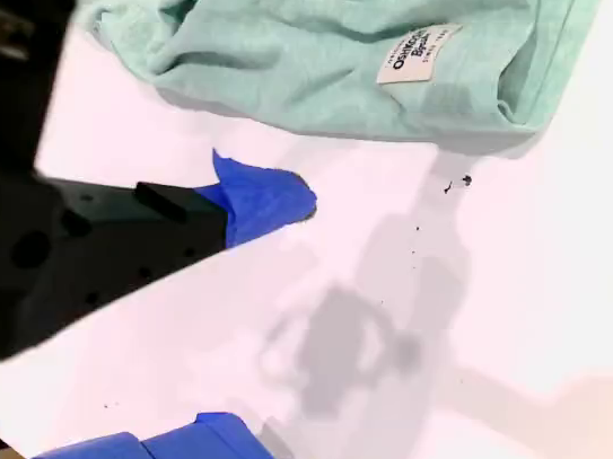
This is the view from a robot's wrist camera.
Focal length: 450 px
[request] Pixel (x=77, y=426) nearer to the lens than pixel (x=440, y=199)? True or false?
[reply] false
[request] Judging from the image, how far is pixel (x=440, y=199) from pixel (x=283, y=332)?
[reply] 8.9 cm
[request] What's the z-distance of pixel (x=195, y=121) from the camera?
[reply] 24.4 cm
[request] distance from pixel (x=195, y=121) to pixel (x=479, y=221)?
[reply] 16.2 cm
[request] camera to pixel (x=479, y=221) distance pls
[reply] 14.9 cm
